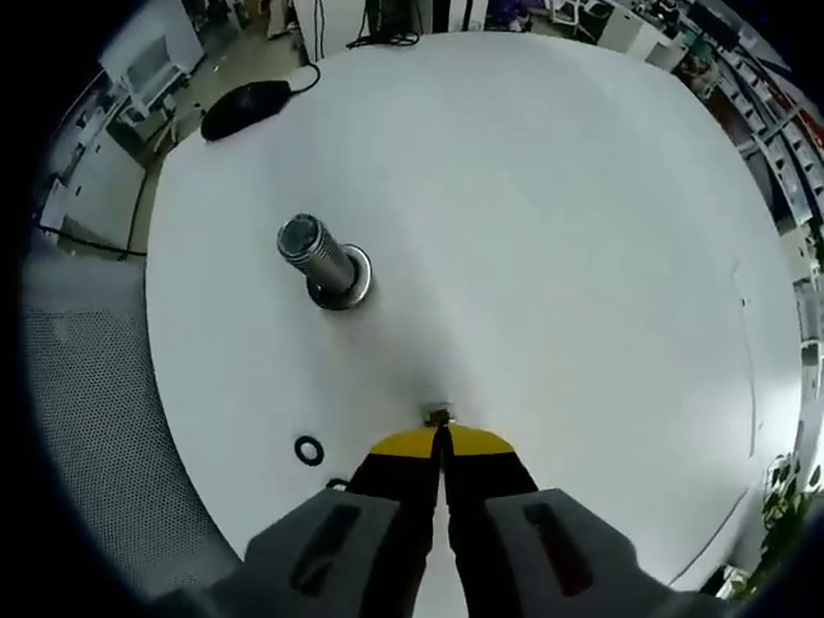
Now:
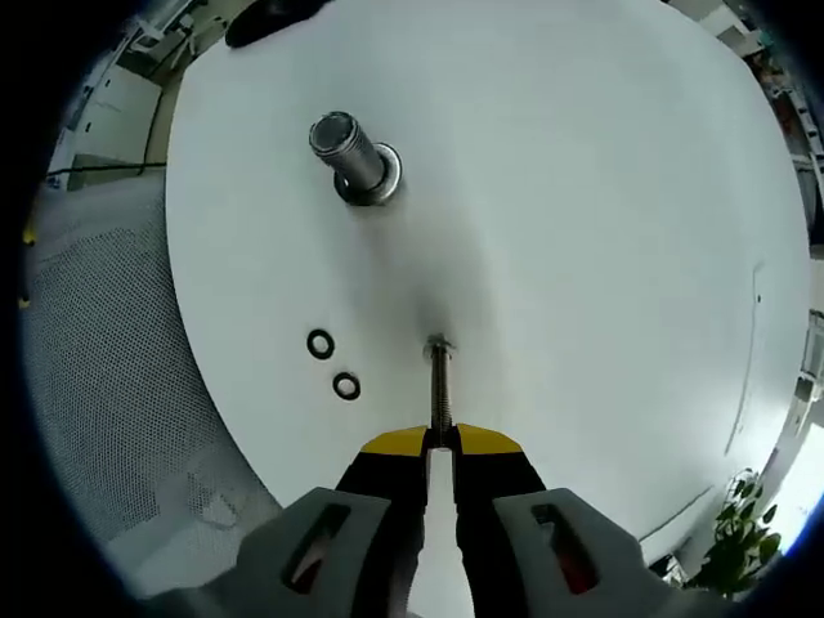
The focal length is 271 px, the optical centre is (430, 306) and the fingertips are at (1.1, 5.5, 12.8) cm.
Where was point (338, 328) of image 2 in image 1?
[324, 432]
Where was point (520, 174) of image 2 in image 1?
[484, 251]
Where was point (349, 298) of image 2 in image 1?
[330, 401]
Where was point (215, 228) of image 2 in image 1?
[196, 334]
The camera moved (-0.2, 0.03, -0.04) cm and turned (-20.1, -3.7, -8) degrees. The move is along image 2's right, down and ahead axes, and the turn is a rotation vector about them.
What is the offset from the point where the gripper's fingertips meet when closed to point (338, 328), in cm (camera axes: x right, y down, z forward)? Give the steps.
In image 1: (324, 432)
Lens distortion: too large to triangulate
Depth by eye ≈ 15.7 cm
Right of the camera ≈ -5.5 cm
Down from the camera ≈ 1.3 cm
From the fingertips = (right, down, depth) - fingertips = (-5.5, 1.3, 15.7) - (1.1, 5.5, 12.8) = (-6.6, -4.2, 2.9) cm
Between the fingers? no
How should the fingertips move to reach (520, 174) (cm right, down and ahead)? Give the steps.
In image 1: (484, 251)
Lens distortion: too large to triangulate
Depth by eye ≈ 13.9 cm
Right of the camera ≈ 5.3 cm
Down from the camera ≈ -7.7 cm
From the fingertips = (right, down, depth) - fingertips = (5.3, -7.7, 13.9) - (1.1, 5.5, 12.8) = (4.2, -13.2, 1.1) cm
Between the fingers? no
